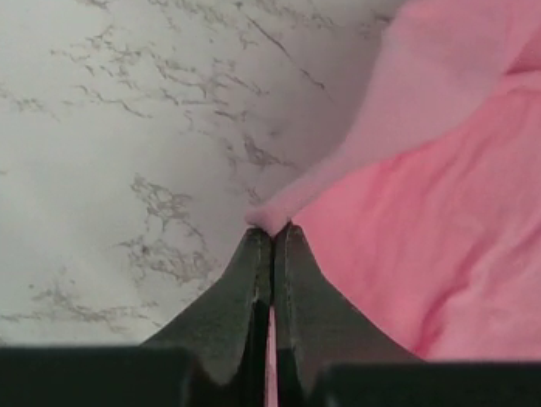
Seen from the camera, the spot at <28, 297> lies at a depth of 464 mm.
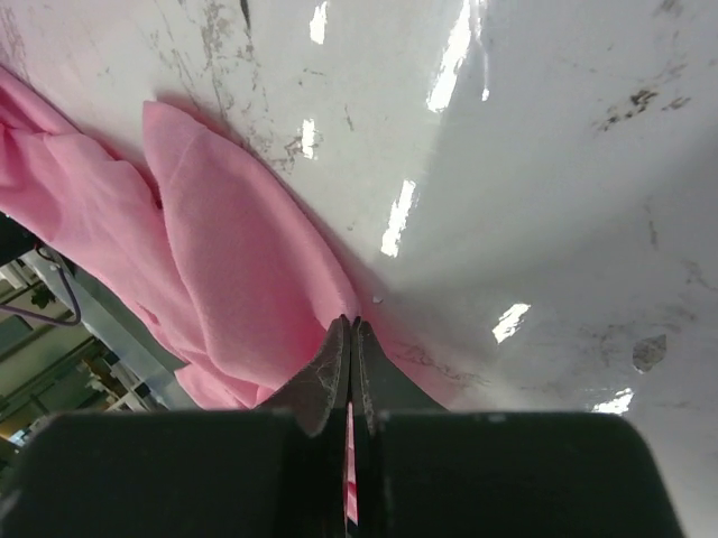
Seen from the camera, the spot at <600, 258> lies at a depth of 89 mm.
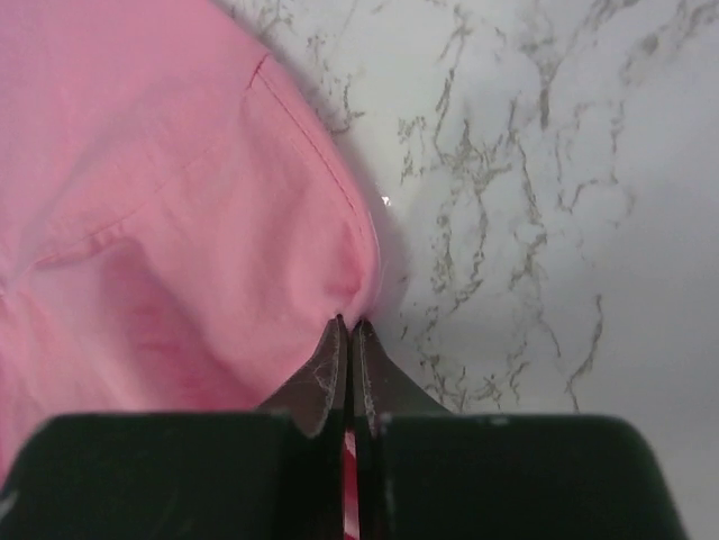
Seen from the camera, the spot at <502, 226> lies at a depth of 131 mm.
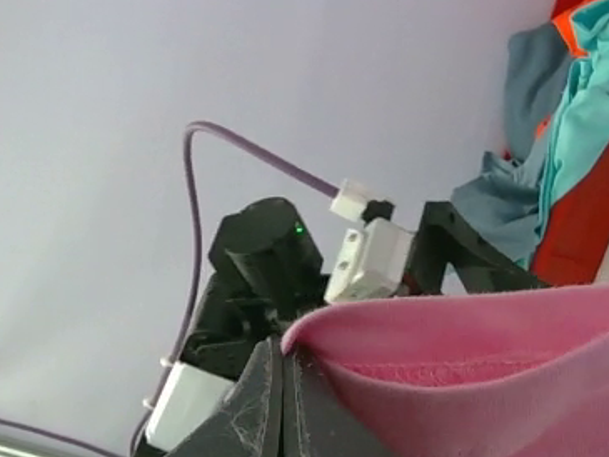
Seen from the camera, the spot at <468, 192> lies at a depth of 757 mm.
